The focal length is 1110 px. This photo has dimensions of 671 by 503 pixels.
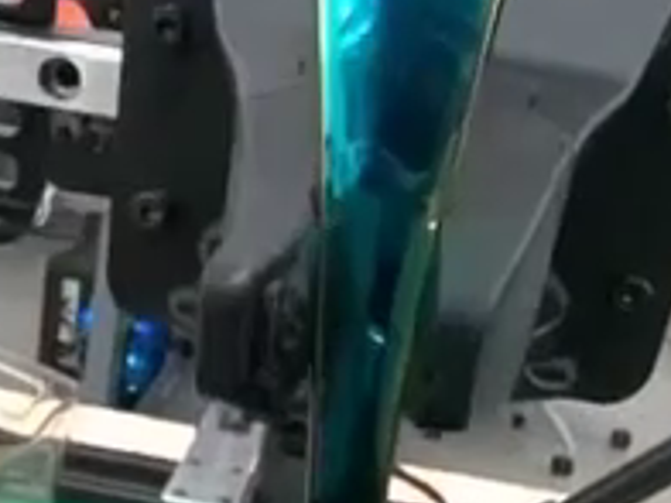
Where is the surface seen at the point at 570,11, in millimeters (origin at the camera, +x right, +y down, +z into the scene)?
(27, -28, 139)

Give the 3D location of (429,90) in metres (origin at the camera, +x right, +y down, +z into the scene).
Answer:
(0.007, -0.012, 0.088)

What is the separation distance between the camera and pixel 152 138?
0.158 meters

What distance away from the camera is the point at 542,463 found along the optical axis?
10.470 feet

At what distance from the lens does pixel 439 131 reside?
0.291 feet

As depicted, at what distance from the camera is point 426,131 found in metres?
0.088

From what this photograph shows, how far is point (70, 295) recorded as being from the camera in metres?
2.645

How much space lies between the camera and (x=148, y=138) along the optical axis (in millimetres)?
159

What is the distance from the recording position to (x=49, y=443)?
0.719 metres

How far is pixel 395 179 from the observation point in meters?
0.088

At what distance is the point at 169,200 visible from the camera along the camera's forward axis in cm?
15.9
